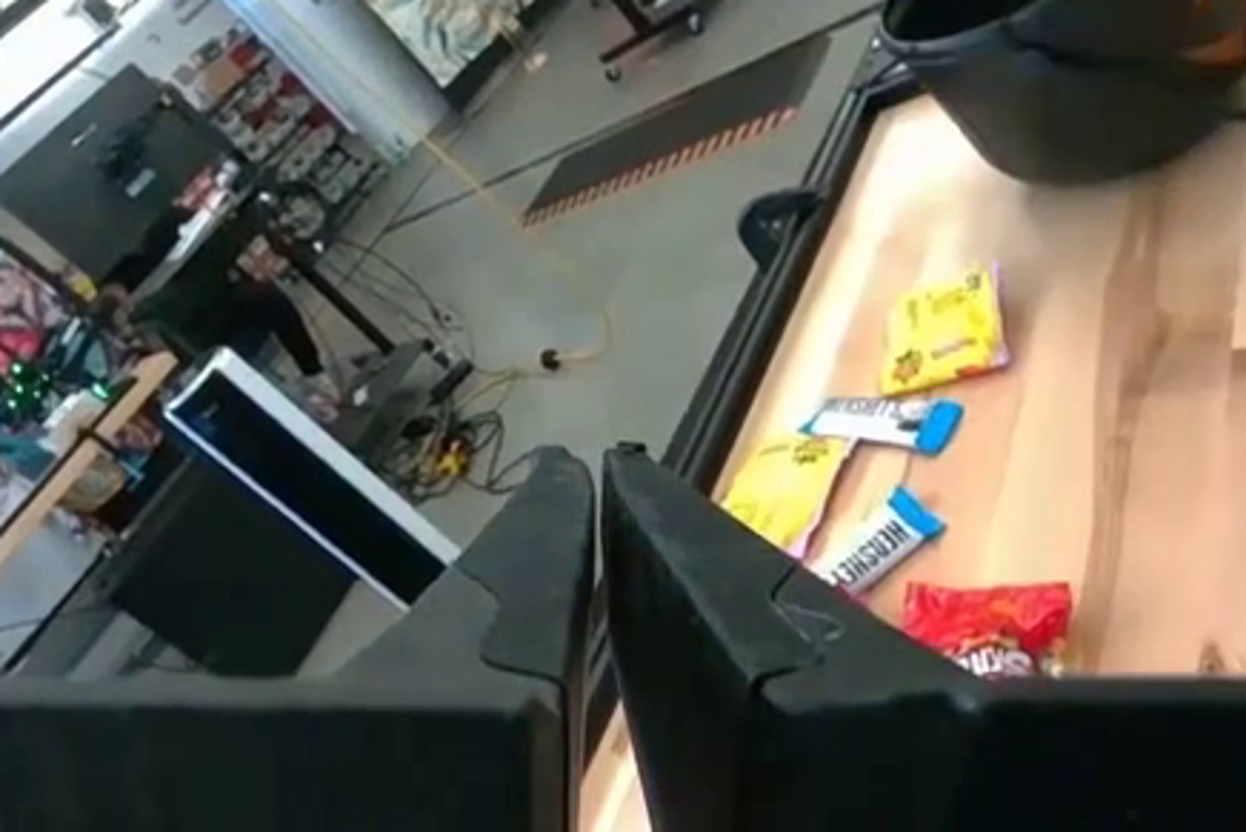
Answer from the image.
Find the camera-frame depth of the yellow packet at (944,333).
Maybe 52.7 cm.
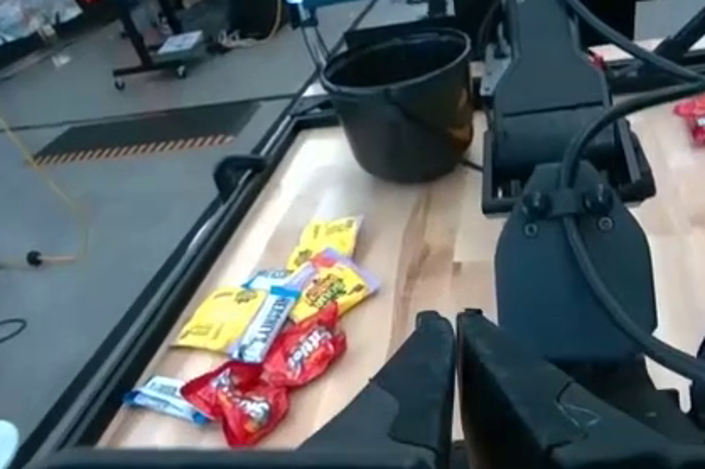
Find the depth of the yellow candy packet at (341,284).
Maybe 51.9 cm.
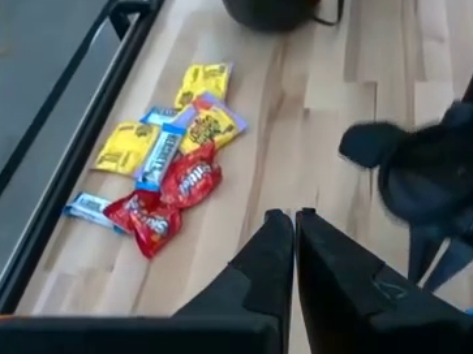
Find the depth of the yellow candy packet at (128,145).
Maybe 53.7 cm.
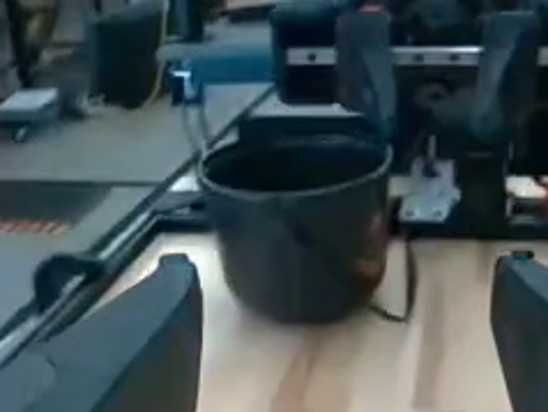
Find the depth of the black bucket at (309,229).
Maybe 60.0 cm.
